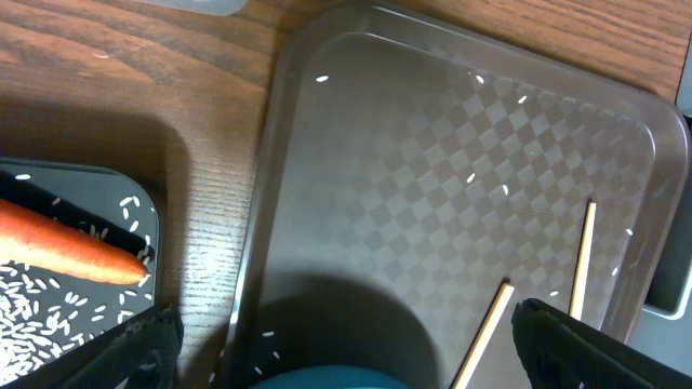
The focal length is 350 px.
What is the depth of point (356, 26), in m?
0.198
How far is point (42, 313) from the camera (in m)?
0.191
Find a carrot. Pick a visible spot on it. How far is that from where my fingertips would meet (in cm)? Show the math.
Where the fingertips would meet: pixel (345, 319), depth ≈ 9.5 cm
Carrot: pixel (41, 243), depth ≈ 16.9 cm
Ahead = object depth - fingertip depth = 16.9 - 9.5 = 7.4 cm
Right of the fingertips ≈ -14.8 cm
Down from the fingertips ≈ -1.0 cm
Distance = √(ahead² + right² + down²) = √(7.4² + (-14.8)² + (-1.0)²) = 16.6 cm
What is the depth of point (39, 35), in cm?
17.2
